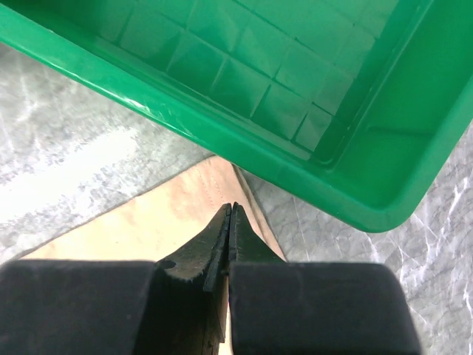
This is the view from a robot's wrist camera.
- Exercise: find the lateral displacement from the fingertips to the tan cloth near x=148, y=227.
- 5.3 centimeters to the left
- how far to the green tray near x=337, y=99 from the fingertips
- 9.3 centimeters
- What's the camera's distance to the tan cloth near x=148, y=227?
- 18.0 centimeters
